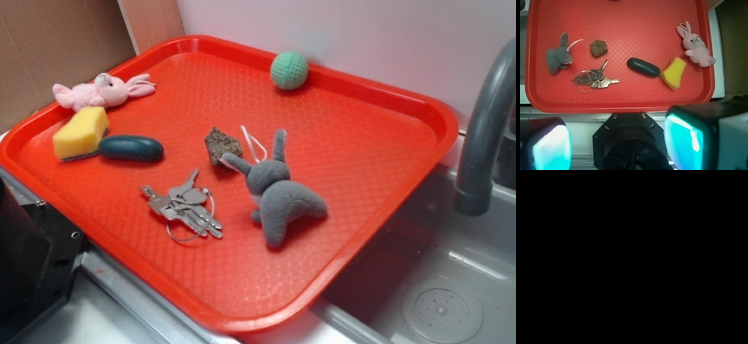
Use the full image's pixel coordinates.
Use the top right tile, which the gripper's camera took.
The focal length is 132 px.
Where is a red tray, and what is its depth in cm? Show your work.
Location: (657, 5)
Endpoints: (526, 47), (711, 47)
Span in pixels = 711 − 526 = 185 px
True span ≈ 40.9 cm
Distance from the camera = focal length × true span ÷ span in pixels = 132 × 40.9 ÷ 185 = 29.2 cm
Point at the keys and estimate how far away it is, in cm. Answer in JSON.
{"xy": [594, 79], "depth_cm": 28.0}
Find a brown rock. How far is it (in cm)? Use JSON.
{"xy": [598, 48], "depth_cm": 26.6}
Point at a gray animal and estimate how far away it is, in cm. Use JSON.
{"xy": [558, 55], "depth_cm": 25.1}
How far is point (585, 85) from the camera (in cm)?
28.3
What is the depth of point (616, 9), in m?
0.297
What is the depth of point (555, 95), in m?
0.282
